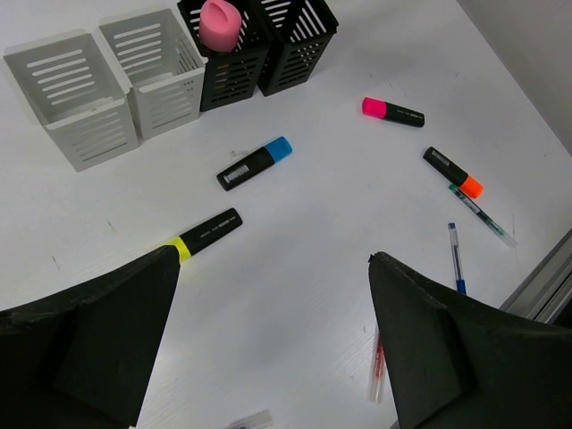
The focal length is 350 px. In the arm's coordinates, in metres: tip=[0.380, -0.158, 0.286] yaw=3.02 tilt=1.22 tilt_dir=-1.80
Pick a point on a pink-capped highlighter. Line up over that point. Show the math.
Pink-capped highlighter: at (374, 107)
Going straight down, the gripper lands at: (212, 304)
Error right in the picture: about 0.212 m
Error up in the picture: about 0.290 m
Picture right, in the arm's axes = (cos(yaw), sin(yaw)) = (cos(3.02), sin(3.02)) = (-0.993, 0.121)
Picture up, in the arm's axes = (-sin(yaw), cos(yaw)) = (-0.121, -0.993)
Move = error right * picture right + error up * picture up = 0.212 * (-0.993, 0.121) + 0.290 * (-0.121, -0.993) = (-0.246, -0.262) m
Target = tip + move = (0.380, -0.158) + (-0.246, -0.262) = (0.134, -0.420) m
Length of the move = sqrt((-0.246)^2 + (-0.262)^2) = 0.359 m
Lined up already (within 0.02 m)? 0.359 >= 0.02, so no
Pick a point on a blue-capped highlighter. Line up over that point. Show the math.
Blue-capped highlighter: at (263, 158)
Going straight down, the gripper lands at: (212, 304)
Error right in the picture: about 0.048 m
Error up in the picture: about 0.180 m
Picture right, in the arm's axes = (cos(yaw), sin(yaw)) = (cos(3.02), sin(3.02)) = (-0.993, 0.121)
Picture up, in the arm's axes = (-sin(yaw), cos(yaw)) = (-0.121, -0.993)
Move = error right * picture right + error up * picture up = 0.048 * (-0.993, 0.121) + 0.180 * (-0.121, -0.993) = (-0.069, -0.173) m
Target = tip + move = (0.380, -0.158) + (-0.069, -0.173) = (0.311, -0.331) m
Length of the move = sqrt((-0.069)^2 + (-0.173)^2) = 0.186 m
Lined up already (within 0.02 m)? 0.186 >= 0.02, so no
